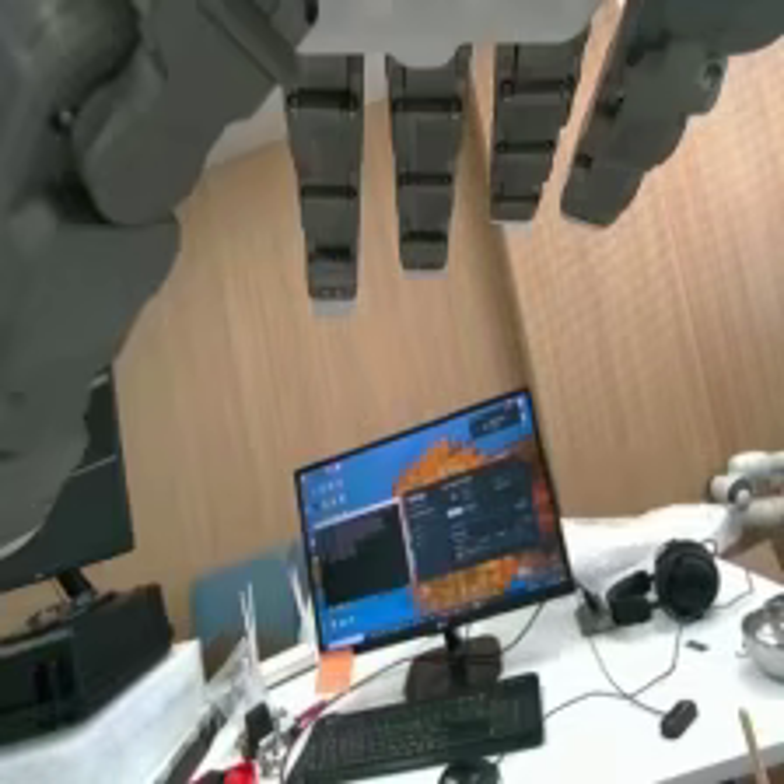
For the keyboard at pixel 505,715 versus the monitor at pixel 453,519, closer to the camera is the keyboard.
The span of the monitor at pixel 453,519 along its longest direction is 21.1 in.
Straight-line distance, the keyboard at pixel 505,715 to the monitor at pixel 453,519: 12.1 in.
